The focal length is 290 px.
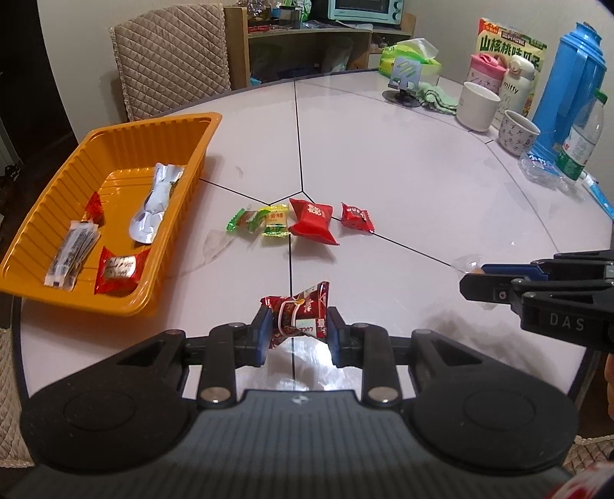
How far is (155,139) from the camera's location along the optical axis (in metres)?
0.336

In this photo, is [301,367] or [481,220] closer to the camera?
[301,367]

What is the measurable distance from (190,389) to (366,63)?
4.524ft

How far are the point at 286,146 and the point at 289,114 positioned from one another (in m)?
0.105

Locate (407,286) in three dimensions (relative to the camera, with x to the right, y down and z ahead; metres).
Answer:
(0.102, 0.042, 0.257)

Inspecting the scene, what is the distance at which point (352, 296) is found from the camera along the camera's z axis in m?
0.250

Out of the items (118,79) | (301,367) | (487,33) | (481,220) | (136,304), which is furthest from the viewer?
(118,79)

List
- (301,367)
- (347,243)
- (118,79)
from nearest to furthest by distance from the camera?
(301,367)
(347,243)
(118,79)

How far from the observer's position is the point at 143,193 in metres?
0.327

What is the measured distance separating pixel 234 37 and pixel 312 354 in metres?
1.070

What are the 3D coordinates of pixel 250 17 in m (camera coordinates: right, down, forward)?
(-0.197, -0.902, 0.874)

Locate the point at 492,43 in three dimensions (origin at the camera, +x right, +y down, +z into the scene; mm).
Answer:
(485, -499, 461)

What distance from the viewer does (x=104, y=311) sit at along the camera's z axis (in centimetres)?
15.8

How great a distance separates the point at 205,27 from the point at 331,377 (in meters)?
1.155

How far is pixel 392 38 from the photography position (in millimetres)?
1138

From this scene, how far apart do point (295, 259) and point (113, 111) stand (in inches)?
51.05

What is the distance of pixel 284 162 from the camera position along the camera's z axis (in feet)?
1.219

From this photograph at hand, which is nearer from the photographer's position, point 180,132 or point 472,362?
point 472,362

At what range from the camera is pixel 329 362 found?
0.212 metres

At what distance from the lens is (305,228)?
0.260m

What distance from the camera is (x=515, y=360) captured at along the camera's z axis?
0.664 feet

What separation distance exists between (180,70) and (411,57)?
0.818 meters
